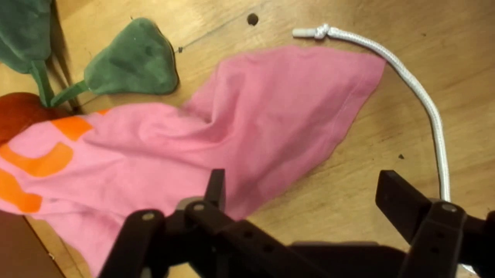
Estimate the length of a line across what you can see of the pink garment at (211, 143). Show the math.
True size ≈ 28.1 cm
Edge pixels: (39, 209), (379, 80)
Size in pixels = √((379 − 39)² + (209 − 80)²) = 364 px
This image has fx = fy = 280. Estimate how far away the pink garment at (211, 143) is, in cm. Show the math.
Depth = focal length × true size / size in pixels = 280 × 28.1 / 364 = 21.6 cm
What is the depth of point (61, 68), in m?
0.281
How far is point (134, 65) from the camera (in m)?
0.248
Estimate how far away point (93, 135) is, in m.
0.215
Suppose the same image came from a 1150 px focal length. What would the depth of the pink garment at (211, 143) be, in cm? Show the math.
Depth = focal length × true size / size in pixels = 1150 × 28.1 / 364 = 88.8 cm
